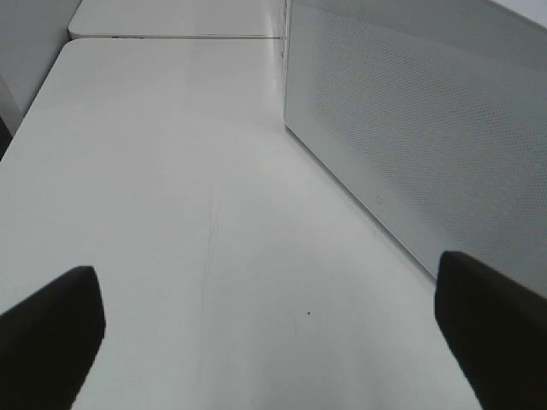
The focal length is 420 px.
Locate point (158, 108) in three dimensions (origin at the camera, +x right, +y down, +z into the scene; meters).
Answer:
(-0.156, -0.108, 0.582)

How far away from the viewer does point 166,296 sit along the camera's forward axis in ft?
1.296

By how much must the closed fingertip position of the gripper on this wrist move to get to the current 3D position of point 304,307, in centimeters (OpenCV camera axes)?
(3.0, 8.0, 27.0)

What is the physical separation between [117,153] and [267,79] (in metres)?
0.244

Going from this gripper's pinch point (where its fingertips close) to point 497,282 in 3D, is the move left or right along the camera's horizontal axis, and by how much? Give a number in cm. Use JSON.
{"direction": "right", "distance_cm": 5.2}

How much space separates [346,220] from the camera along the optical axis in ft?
1.506

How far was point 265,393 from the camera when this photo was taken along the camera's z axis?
1.118 feet

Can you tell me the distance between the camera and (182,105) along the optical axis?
0.587 meters

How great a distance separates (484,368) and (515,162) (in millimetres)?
223

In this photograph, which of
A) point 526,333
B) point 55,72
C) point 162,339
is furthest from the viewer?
point 55,72

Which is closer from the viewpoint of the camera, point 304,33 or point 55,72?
point 304,33

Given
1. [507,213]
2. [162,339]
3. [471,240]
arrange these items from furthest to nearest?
[162,339], [471,240], [507,213]

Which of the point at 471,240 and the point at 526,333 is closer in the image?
the point at 526,333

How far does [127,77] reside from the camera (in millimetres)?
628

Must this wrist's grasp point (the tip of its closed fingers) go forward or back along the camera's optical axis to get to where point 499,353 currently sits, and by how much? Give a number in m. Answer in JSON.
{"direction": "back", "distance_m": 0.027}

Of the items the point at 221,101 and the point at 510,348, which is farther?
the point at 221,101

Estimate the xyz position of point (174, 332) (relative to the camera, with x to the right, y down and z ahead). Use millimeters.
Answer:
(-85, 129, 372)

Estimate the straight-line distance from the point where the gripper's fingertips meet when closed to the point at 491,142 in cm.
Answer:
23.8

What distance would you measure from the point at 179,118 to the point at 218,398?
35.7 centimetres

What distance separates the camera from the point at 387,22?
334mm

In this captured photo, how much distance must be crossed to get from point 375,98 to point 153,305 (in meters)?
0.276

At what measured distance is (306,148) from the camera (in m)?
0.535

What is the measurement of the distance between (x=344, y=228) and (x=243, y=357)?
170 mm

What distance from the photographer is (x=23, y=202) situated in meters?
0.467

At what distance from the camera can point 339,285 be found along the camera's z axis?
40.6 cm

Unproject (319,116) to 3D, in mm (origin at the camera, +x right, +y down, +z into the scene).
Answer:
(53, -78, 473)

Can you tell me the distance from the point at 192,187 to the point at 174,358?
0.633 feet
